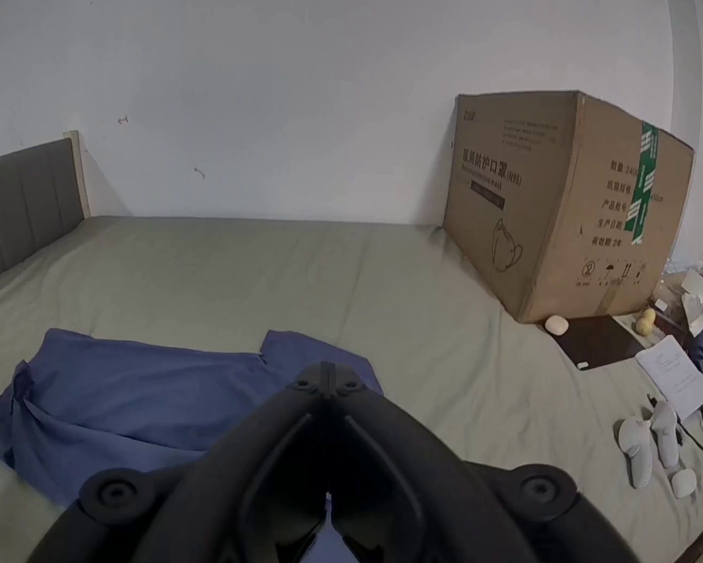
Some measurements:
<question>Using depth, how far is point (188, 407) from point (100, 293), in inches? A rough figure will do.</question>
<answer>approx. 17 in</answer>
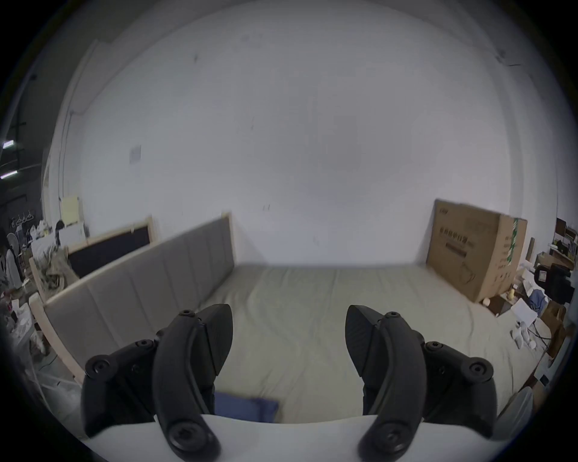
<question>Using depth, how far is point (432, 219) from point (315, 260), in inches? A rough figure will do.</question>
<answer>approx. 38 in</answer>
